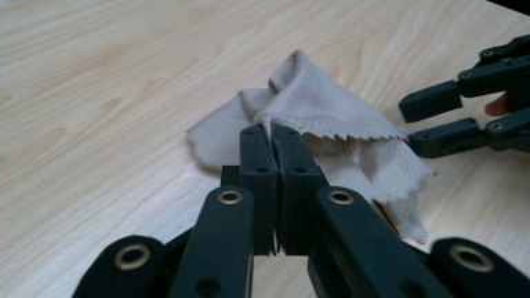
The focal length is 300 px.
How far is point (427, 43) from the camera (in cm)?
33.1
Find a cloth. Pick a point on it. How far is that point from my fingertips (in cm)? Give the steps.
Where the fingertips would meet: at (263, 152), depth: about 11.4 cm
Cloth: at (367, 162), depth: about 18.8 cm
Forward = object depth - fingertip depth = 18.8 - 11.4 = 7.4 cm
Right of the fingertips: about 7.2 cm
Down from the fingertips: about 1.1 cm
Total distance = sqrt(forward^2 + right^2 + down^2) = sqrt(7.4^2 + 7.2^2 + 1.1^2) = 10.4 cm
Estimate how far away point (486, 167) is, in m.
0.230
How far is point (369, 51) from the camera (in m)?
0.317
